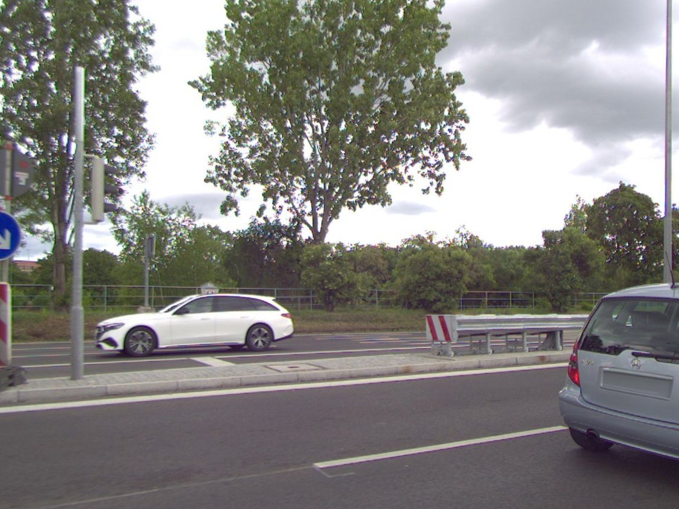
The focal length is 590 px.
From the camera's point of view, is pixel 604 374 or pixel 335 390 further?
pixel 335 390

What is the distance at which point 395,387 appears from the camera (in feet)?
26.9

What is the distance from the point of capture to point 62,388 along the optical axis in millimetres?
7617

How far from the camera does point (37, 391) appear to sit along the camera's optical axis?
7.43m

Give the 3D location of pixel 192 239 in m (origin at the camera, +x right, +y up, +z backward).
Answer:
(-9.32, 0.92, -38.14)

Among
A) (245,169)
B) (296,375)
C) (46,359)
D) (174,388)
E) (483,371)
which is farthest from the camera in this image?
(245,169)

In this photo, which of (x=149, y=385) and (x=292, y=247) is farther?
(x=292, y=247)

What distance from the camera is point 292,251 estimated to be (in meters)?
37.8

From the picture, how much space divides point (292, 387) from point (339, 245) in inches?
846

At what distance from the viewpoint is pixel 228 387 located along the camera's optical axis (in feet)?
26.8

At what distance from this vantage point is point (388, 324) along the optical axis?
97.4 feet

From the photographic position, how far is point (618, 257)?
167ft

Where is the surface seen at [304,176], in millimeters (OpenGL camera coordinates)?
(-2001, 4379, -35310)

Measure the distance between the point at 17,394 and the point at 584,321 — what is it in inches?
258

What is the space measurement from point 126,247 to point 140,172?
1326 cm

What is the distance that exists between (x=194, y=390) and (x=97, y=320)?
58.4 feet

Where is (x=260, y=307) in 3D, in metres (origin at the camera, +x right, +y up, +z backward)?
(-2.06, -1.35, -15.57)

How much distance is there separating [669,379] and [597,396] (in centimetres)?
47

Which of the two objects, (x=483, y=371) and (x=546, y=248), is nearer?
(x=483, y=371)

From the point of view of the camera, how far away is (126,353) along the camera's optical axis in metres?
13.7

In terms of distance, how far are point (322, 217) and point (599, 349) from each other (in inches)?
1240

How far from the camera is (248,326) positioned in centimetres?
1529

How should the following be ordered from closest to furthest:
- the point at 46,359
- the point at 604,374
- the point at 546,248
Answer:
the point at 604,374 → the point at 46,359 → the point at 546,248
